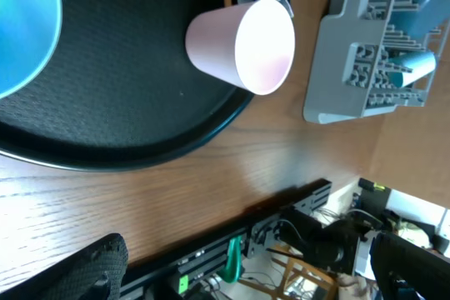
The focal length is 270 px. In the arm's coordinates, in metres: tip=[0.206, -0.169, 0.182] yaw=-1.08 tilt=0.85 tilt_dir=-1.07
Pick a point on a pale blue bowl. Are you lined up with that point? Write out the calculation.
Pale blue bowl: pixel (20, 22)
Spot straight below the gripper: (65, 121)
Error right in the picture ≈ -0.012 m
Error up in the picture ≈ 0.070 m
Picture right, in the arm's axes = (cos(yaw), sin(yaw)) = (cos(-1.08), sin(-1.08)) = (0.471, -0.882)
Picture up, in the arm's axes = (-sin(yaw), cos(yaw)) = (0.882, 0.471)
Move = error right × picture right + error up × picture up = -0.012 × (0.471, -0.882) + 0.070 × (0.882, 0.471) = (0.056, 0.044) m
New position = tip + move = (0.206, -0.169) + (0.056, 0.044) = (0.262, -0.125) m
Length of the move = √(0.056² + 0.044²) = 0.071 m
Lined up (within 0.02 m)? 0.071 ≥ 0.02, so no
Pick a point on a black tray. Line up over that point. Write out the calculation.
Black tray: pixel (120, 107)
Spot straight below the gripper: (65, 121)
Error right in the picture ≈ 0.043 m
Error up in the picture ≈ 0.002 m
Picture right, in the arm's axes = (cos(yaw), sin(yaw)) = (cos(-1.08), sin(-1.08)) = (0.471, -0.882)
Picture up, in the arm's axes = (-sin(yaw), cos(yaw)) = (0.882, 0.471)
Move = error right × picture right + error up × picture up = 0.043 × (0.471, -0.882) + 0.002 × (0.882, 0.471) = (0.022, -0.037) m
New position = tip + move = (0.206, -0.169) + (0.022, -0.037) = (0.228, -0.206) m
Length of the move = √(0.022² + (-0.037)²) = 0.043 m
Lined up before moving (within 0.02 m)? 0.043 ≥ 0.02, so no
